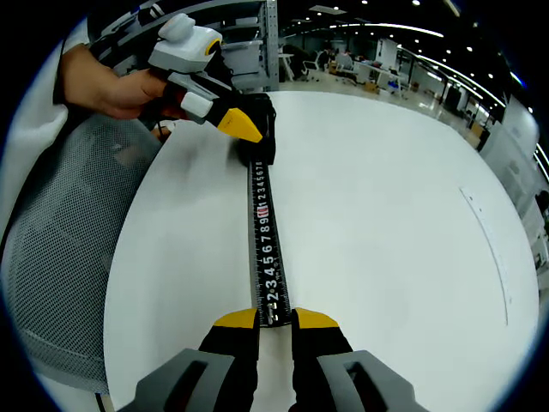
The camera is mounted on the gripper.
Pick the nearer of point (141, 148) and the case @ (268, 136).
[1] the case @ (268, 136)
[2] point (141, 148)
[1] the case @ (268, 136)
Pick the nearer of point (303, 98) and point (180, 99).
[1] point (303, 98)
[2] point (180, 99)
[2] point (180, 99)
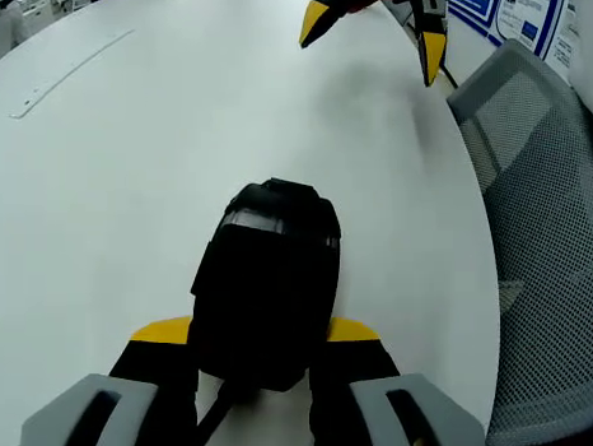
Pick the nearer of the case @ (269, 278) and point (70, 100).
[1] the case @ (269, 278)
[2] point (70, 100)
[1] the case @ (269, 278)
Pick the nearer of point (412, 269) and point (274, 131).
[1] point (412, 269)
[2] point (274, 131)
[1] point (412, 269)
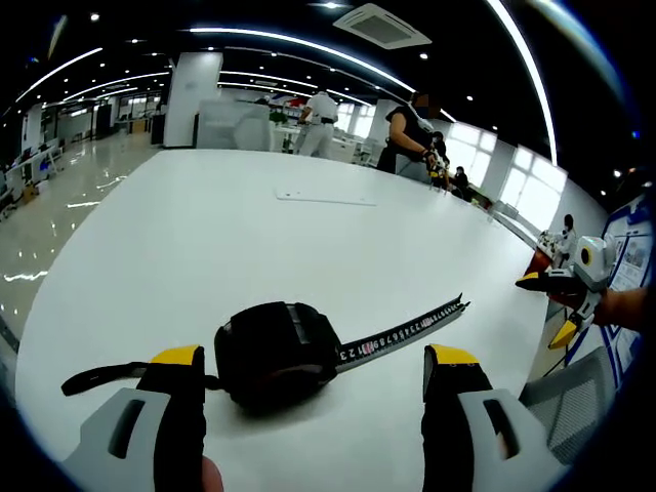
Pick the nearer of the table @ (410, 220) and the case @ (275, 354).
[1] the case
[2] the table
[1] the case
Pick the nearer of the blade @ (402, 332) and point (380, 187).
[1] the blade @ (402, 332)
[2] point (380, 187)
[1] the blade @ (402, 332)
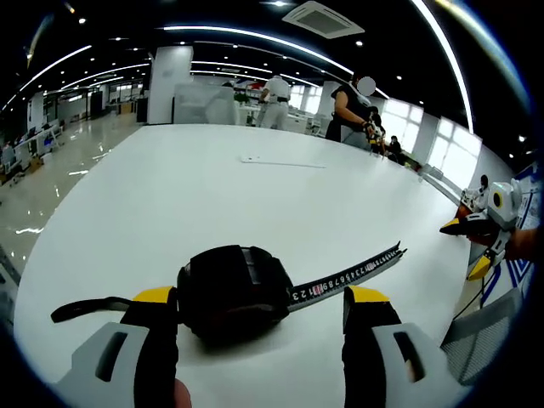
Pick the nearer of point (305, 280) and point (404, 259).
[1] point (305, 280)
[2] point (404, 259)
[1] point (305, 280)
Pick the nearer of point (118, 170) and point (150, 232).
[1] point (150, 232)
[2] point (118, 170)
[1] point (150, 232)
